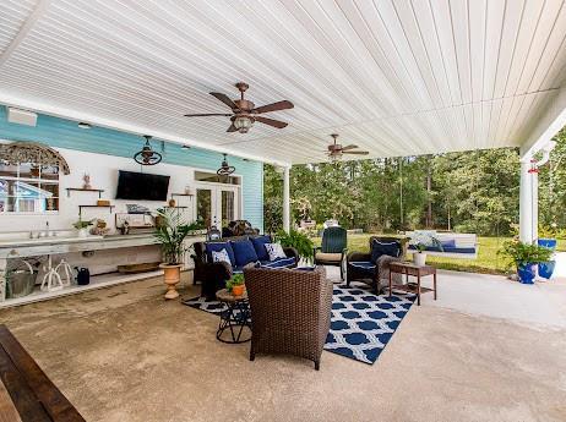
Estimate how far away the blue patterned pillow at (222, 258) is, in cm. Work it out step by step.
Opposite edges: (212, 257), (229, 257)
True size ≈ 27.2 cm
Size in the image = 229 - 212 = 17 px
Focal length ≈ 300 px
Depth = focal length × true size / size in the image = 300 × 27.2 / 17 = 480.0 cm
